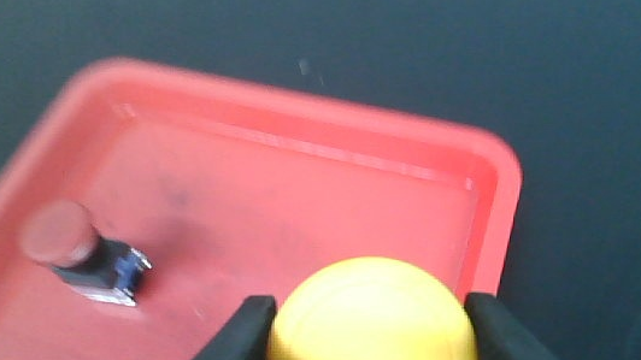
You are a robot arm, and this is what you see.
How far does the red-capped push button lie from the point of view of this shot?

321 millimetres

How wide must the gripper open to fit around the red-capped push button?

41 millimetres

